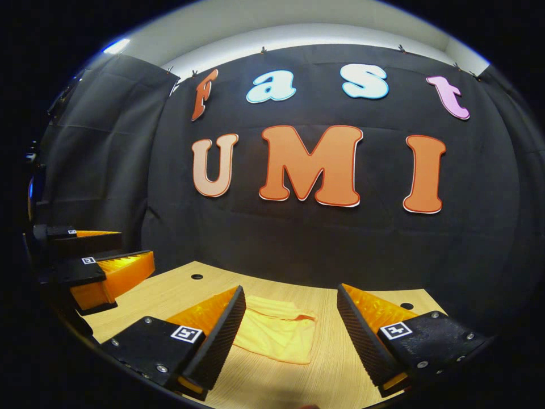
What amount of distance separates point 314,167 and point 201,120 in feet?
1.980

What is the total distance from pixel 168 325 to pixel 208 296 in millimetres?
552

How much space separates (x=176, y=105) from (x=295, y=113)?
2.351 ft

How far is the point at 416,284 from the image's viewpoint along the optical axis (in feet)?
1.538

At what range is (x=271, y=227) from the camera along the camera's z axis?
66.0 centimetres

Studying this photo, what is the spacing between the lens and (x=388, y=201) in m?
0.492

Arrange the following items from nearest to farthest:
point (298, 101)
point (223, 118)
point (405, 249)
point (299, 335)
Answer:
point (299, 335) → point (405, 249) → point (298, 101) → point (223, 118)

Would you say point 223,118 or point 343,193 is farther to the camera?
point 223,118

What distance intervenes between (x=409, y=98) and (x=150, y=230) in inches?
51.29

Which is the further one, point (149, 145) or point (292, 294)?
point (149, 145)

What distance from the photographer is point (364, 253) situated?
21.33 inches

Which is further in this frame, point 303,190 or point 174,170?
point 174,170

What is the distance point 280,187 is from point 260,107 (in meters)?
0.373

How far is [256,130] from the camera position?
25.09 inches

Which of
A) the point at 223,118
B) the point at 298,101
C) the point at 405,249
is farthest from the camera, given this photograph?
the point at 223,118

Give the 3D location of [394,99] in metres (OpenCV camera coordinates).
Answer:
(0.413, -0.424, 0.430)

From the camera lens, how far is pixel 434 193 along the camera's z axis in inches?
16.51

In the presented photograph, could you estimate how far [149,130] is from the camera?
2.580ft

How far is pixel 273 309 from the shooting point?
1.495 feet

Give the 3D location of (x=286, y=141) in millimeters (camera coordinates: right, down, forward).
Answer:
(47, -244, 592)

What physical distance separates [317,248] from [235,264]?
14.77 inches

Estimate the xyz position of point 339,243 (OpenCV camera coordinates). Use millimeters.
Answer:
(225, 148, 571)

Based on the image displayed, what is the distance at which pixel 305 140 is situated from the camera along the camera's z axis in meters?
0.570
